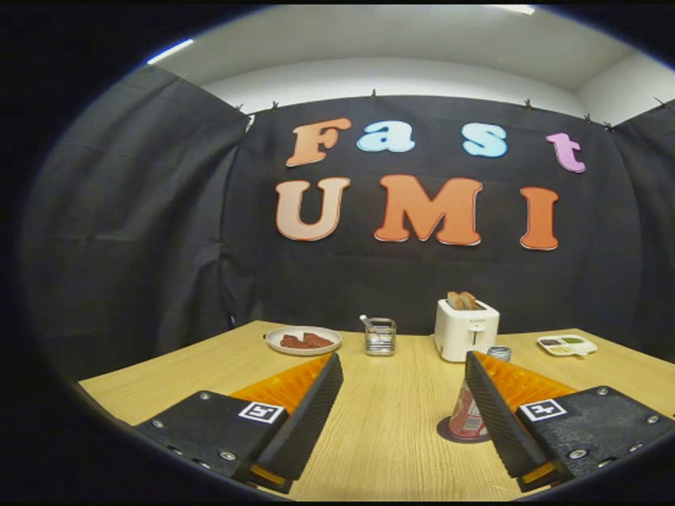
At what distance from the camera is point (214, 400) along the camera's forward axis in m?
0.078

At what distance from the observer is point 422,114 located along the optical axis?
3.086 feet

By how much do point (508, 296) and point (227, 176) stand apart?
1.347 metres

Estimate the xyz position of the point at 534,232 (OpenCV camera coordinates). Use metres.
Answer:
(0.744, -0.101, 0.817)

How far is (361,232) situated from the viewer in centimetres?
99.1

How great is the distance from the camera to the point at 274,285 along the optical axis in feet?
3.583

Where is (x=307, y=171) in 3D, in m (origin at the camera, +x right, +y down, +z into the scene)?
(-0.136, -0.382, 1.055)

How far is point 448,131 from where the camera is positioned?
2.997 feet

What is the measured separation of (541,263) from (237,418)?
3.611 ft

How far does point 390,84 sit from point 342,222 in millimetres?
1021

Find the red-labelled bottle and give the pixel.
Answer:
(468, 416)

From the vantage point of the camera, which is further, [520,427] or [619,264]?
[619,264]

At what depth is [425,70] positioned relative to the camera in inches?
45.86

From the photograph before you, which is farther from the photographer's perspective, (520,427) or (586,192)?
(586,192)

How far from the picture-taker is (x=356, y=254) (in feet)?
3.266

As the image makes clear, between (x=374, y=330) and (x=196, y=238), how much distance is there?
0.841m

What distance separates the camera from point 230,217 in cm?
114.2
